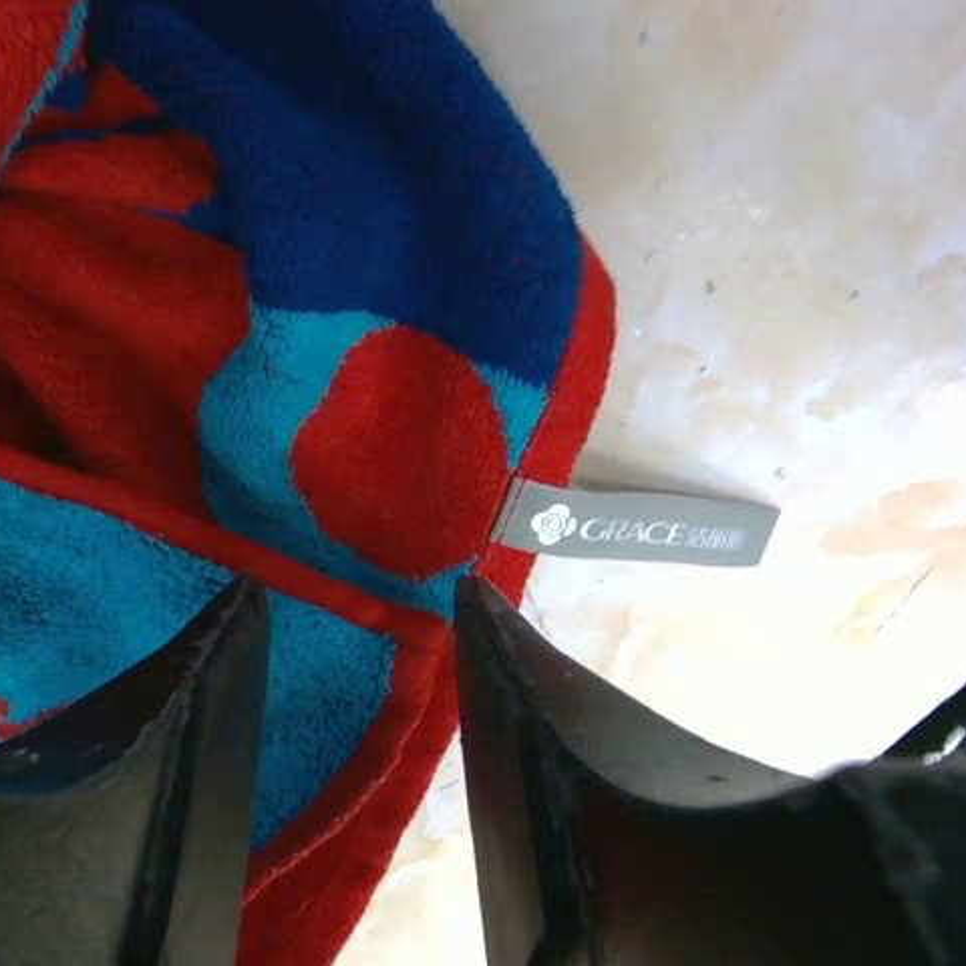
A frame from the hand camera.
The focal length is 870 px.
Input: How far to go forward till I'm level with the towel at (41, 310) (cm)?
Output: around 2.5 centimeters
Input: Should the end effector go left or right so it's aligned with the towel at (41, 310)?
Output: left
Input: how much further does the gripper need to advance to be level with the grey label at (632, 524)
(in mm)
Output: around 21 millimeters
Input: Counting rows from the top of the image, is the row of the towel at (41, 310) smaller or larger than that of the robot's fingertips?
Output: smaller
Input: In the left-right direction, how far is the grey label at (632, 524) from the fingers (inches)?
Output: 2.1 inches to the right
